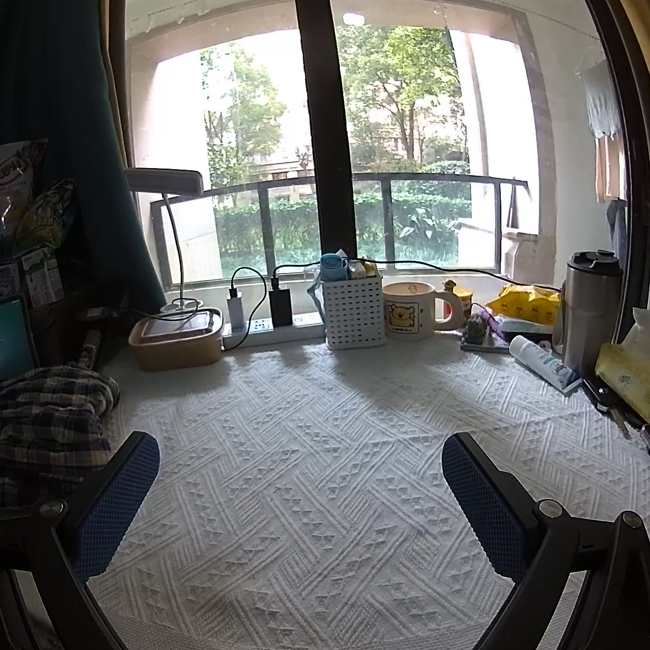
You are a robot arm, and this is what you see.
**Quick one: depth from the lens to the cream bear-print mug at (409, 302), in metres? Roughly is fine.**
~0.52 metres

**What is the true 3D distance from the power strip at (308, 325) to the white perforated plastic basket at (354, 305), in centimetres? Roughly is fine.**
~11 centimetres

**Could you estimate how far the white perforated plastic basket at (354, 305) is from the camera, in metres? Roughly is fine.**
~0.51 metres

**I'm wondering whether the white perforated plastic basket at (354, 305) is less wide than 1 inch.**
no

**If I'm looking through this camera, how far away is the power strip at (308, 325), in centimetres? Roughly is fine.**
~60 centimetres

